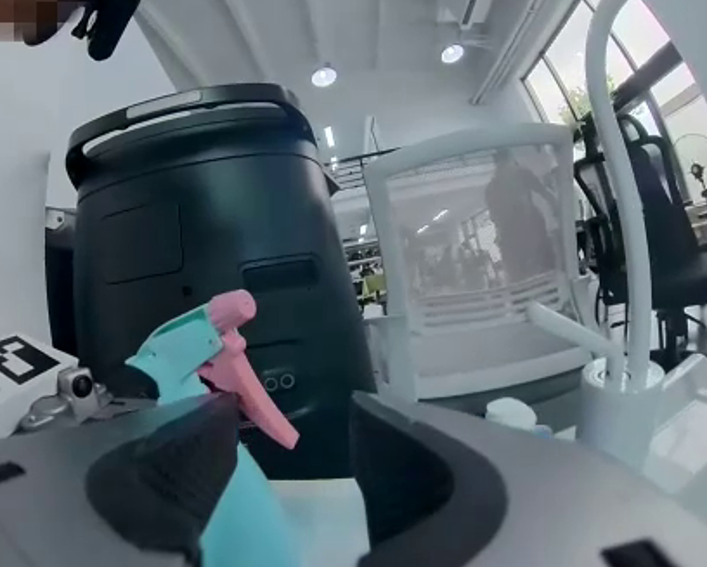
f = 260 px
What's the distance from my viewpoint to pixel <272, 66>?
[A] 423.2 centimeters [B] 255.4 centimeters
-> A
Say the depth of pixel <177, 234>.
[A] 33.4 centimeters [B] 157.2 centimeters [C] 56.0 centimeters [D] 93.8 centimeters
-> A
Answer this for the image: pixel <73, 163> closer to the camera than pixel <468, 49>?
[A] No [B] Yes
-> B
Give me the depth of pixel <441, 264>.
[A] 52.4 centimeters [B] 32.7 centimeters [C] 135.2 centimeters [D] 84.2 centimeters
-> A
